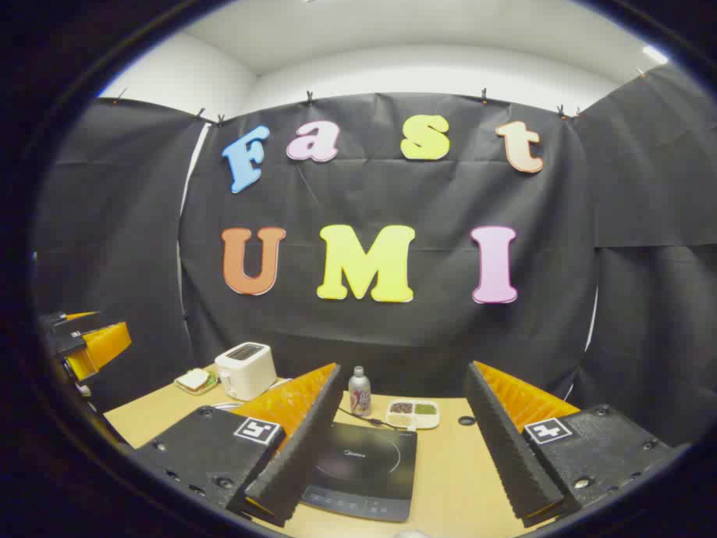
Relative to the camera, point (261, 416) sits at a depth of 8.2 centimetres.
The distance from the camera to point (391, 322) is 75.0 centimetres.
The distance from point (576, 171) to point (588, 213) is 21.7 centimetres.
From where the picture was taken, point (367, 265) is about 78.5 centimetres away.
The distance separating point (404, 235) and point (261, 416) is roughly 73.7 centimetres.
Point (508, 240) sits 67.4 centimetres from the camera.
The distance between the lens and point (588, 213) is 59.4 centimetres.
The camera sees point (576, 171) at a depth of 62.2 centimetres.
